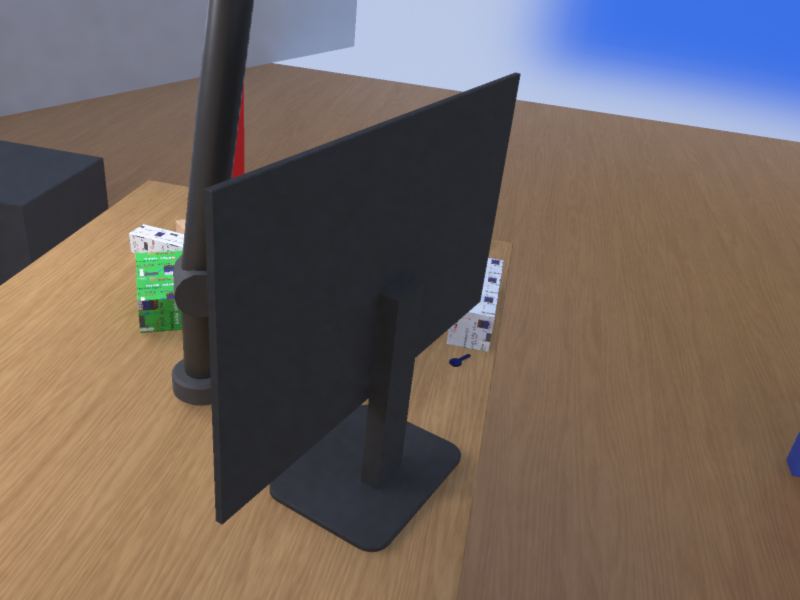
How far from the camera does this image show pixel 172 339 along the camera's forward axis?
3.845 feet

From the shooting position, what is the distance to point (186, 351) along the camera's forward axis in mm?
1020

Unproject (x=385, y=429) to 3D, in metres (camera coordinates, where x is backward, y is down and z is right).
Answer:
(-0.876, 0.151, -0.017)

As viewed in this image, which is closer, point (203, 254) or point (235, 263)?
point (235, 263)

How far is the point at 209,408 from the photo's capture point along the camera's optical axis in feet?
3.408

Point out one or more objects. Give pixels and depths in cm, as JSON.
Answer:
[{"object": "monitor", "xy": [348, 310], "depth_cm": 75.4}]

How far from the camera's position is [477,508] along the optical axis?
78.79 inches

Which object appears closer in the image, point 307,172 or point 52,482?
point 307,172

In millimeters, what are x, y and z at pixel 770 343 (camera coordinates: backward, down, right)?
(-2902, 168, 1432)

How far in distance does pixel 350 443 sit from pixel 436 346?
0.956ft

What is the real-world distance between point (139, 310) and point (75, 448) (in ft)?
0.889

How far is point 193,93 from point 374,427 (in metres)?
4.581

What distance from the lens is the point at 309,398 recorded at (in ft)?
2.454

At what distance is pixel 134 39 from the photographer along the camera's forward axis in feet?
15.705

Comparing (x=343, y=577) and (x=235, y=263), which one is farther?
(x=343, y=577)

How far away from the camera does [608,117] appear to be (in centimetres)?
548.4

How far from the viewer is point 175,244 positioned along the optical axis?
1360mm

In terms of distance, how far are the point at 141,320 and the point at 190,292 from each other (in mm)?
257
